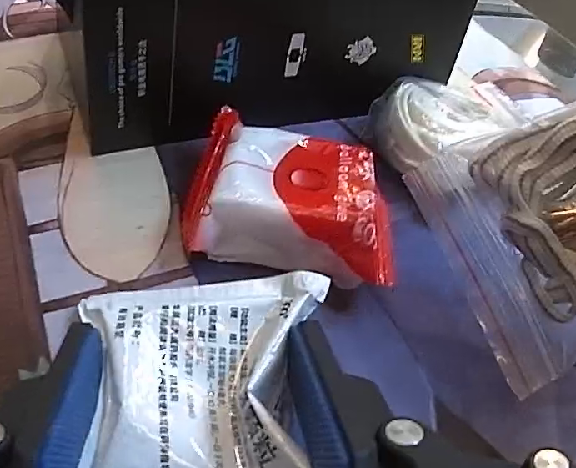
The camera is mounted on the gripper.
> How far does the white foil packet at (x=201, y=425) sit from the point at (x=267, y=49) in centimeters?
Roughly 14 cm in a straight line.
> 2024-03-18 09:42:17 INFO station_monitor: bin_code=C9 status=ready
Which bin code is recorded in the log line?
The bin code is C9
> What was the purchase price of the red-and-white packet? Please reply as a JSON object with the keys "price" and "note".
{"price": null, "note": "The purchase price cannot be determined from the photo."}
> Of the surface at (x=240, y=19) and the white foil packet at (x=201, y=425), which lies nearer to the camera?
The white foil packet at (x=201, y=425), I think.
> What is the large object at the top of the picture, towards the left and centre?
A black box with printed markings
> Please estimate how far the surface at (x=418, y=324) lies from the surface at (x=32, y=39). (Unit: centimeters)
Roughly 23 cm.
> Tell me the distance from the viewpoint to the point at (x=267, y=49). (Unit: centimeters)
Estimated at 18 cm.
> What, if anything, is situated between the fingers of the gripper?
A white packet with black printed text is between the gripper's fingers.
